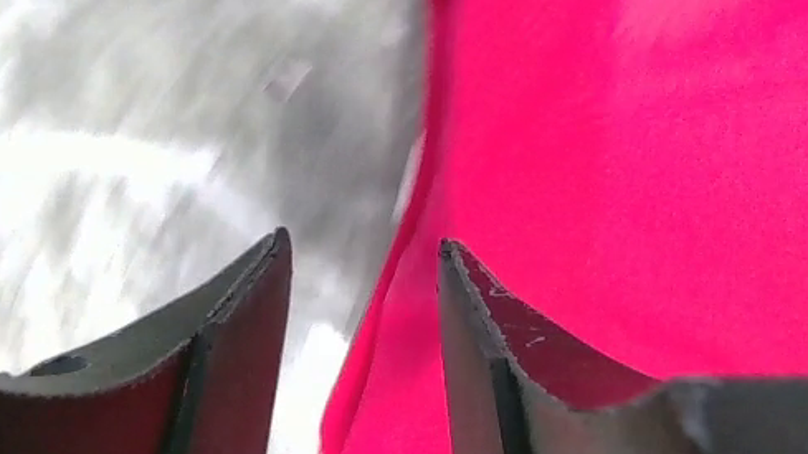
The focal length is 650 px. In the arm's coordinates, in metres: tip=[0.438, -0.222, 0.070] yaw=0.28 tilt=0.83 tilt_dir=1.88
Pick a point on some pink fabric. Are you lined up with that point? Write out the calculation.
Pink fabric: at (673, 118)
Where the gripper would land if it went straight down: (378, 223)
Gap right in the image ~ 0.086 m
Gap up in the image ~ 0.034 m
Image right, in the arm's axes = (cos(yaw), sin(yaw)) = (cos(0.28), sin(0.28)) = (0.961, 0.276)
Image up, in the arm's axes = (-sin(yaw), cos(yaw)) = (-0.276, 0.961)
Move = gap right * image right + gap up * image up = 0.086 * (0.961, 0.276) + 0.034 * (-0.276, 0.961) = (0.073, 0.056) m
New position = tip + move = (0.438, -0.222) + (0.073, 0.056) = (0.511, -0.166) m
Distance to move = sqrt(0.073**2 + 0.056**2) = 0.092 m
Lined up (within 0.02 m)? 0.092 >= 0.02, so no
